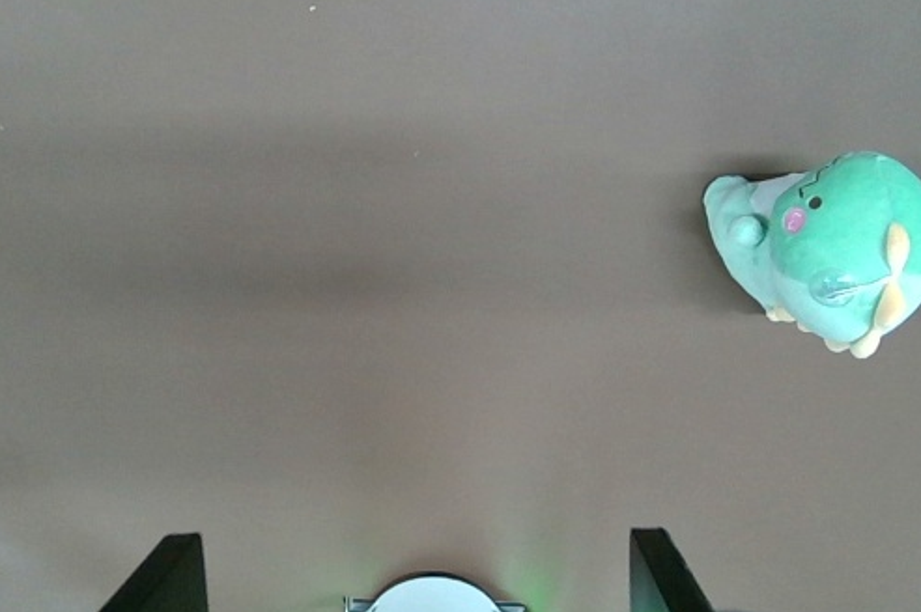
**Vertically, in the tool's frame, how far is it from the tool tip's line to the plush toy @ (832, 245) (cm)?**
The plush toy @ (832, 245) is 4.9cm up.

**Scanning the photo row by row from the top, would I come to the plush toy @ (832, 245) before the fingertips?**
Yes.

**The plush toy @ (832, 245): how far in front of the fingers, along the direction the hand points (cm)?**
About 28.5cm along the axis.

